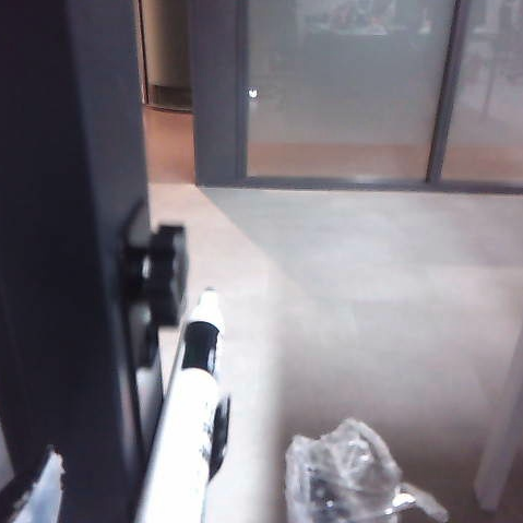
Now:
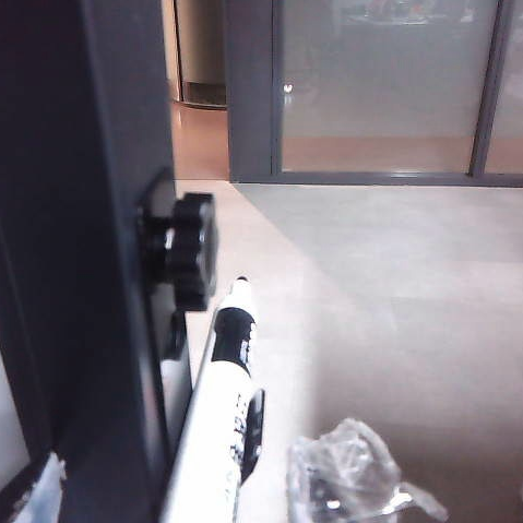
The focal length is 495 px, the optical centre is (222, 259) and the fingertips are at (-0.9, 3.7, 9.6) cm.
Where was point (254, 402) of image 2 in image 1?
[220, 408]
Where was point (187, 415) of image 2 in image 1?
[159, 420]
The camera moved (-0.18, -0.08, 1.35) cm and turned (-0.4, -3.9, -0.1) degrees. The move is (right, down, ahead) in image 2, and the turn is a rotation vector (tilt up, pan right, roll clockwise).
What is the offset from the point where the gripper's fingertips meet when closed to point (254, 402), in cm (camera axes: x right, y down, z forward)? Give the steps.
In image 1: (220, 408)
Lens distortion: small
With the camera's turn undone = (220, 408) rotated by (0.4, 3.9, 0.1) degrees = (253, 405)
Parallax in y = 405 − 402 = 3 px, too small to triangulate
Depth ≈ 12.3 cm
Right of the camera = (x − centre x) × depth ÷ focal length = (254 − 222) × 12.3 ÷ 495 = 0.8 cm
Down from the camera = (y − centre y) × depth ÷ focal length = (402 − 259) × 12.3 ÷ 495 = 3.6 cm
Offset = (right, down, depth) − fingertips = (0.8, 3.6, 12.3) − (-0.9, 3.7, 9.6) = (1.7, -0.1, 2.7) cm
If I closed now, would that point be between the fingertips? no
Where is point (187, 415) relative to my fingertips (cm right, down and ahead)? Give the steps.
In image 1: (159, 420)
Lens distortion: small
With the camera's turn undone = (159, 420) rotated by (0.4, 3.9, 0.1) degrees = (193, 415)
Parallax in x = 193 − 187 = 6 px, too small to triangulate
Depth ≈ 11.7 cm
Right of the camera = (x − centre x) × depth ÷ focal length = (187 − 222) × 11.7 ÷ 495 = -0.8 cm
Down from the camera = (y − centre y) × depth ÷ focal length = (415 − 259) × 11.7 ÷ 495 = 3.7 cm
Offset = (right, down, depth) − fingertips = (-0.8, 3.7, 11.7) − (-0.9, 3.7, 9.6) = (0.1, 0.0, 2.1) cm
If I closed now, would that point be between the fingertips? no
